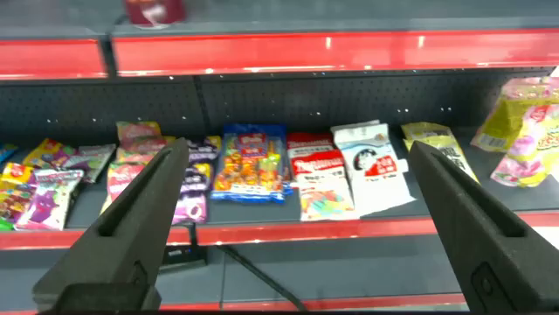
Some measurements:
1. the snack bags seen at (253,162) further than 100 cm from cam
no
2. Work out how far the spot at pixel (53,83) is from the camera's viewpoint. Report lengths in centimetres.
65.7
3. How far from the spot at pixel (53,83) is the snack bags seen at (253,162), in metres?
0.494
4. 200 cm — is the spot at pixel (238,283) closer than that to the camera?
yes
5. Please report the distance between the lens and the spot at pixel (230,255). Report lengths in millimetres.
934
